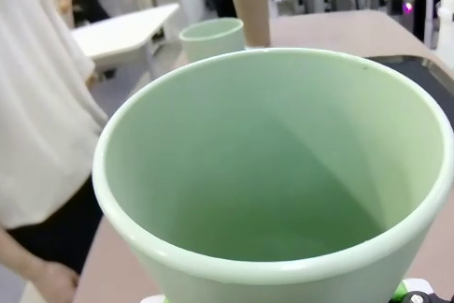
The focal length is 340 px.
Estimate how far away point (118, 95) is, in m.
2.601
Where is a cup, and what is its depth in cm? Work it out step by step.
Location: (218, 36)
Edge pixels: (182, 45), (243, 30)
Span in the image = sqrt((243 - 182)^2 + (45 - 30)^2) = 63 px
Actual span ≈ 8.1 cm
Depth = focal length * actual span / span in the image = 340 * 8.1 / 63 = 43.7 cm
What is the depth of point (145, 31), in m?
1.136
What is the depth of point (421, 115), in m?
0.087
